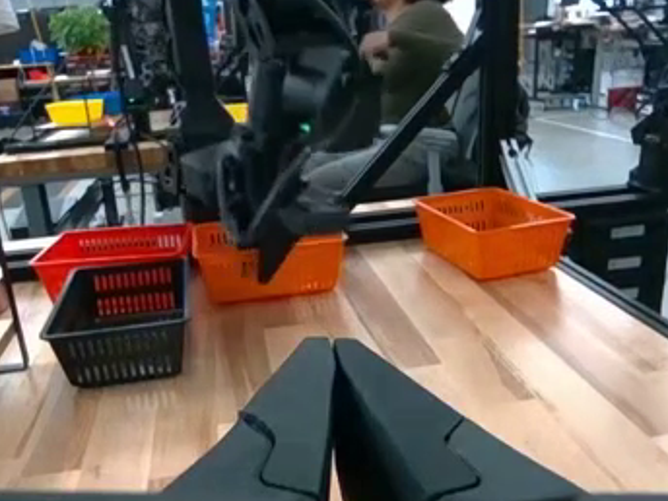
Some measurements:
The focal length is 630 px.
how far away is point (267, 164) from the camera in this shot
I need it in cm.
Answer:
52.4 cm
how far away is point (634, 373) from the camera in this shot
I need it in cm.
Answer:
48.2 cm
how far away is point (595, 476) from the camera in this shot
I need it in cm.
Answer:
37.7 cm
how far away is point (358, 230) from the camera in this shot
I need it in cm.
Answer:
79.3 cm
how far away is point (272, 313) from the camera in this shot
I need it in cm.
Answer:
61.2 cm
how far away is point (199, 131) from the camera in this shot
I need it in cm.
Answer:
67.6 cm
